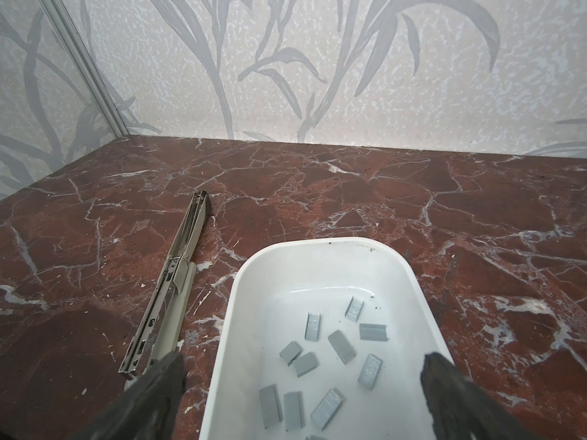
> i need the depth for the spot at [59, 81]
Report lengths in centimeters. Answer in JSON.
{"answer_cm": 65.9}
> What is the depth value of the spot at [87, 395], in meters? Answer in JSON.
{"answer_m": 0.238}
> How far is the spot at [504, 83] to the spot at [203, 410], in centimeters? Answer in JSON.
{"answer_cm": 63.9}
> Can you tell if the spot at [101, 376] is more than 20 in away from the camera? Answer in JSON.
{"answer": false}
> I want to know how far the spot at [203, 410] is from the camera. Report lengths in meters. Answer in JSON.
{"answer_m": 0.217}
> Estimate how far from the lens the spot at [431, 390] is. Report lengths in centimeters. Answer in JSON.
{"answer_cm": 8.5}
